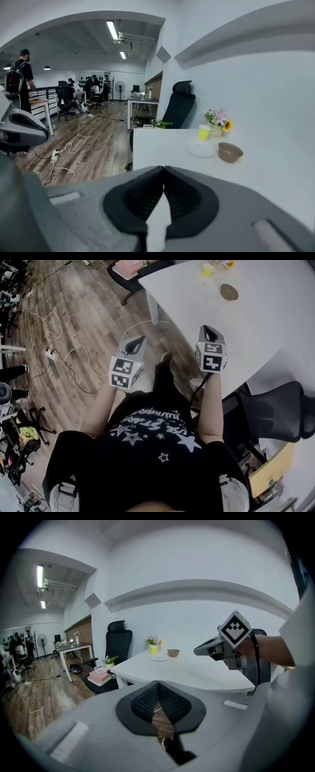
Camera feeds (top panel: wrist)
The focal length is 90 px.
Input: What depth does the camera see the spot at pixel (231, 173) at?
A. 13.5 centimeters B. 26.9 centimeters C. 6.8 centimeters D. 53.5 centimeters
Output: B. 26.9 centimeters
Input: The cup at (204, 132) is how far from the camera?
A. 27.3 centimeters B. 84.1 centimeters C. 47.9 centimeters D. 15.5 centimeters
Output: C. 47.9 centimeters
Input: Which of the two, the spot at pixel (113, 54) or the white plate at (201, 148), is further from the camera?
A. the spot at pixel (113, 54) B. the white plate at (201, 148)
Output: A. the spot at pixel (113, 54)
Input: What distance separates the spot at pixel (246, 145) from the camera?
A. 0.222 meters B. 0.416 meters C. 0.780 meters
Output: B. 0.416 meters
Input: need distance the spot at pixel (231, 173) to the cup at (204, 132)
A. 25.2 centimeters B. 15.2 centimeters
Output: A. 25.2 centimeters
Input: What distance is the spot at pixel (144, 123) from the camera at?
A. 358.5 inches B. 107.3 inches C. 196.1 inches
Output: B. 107.3 inches
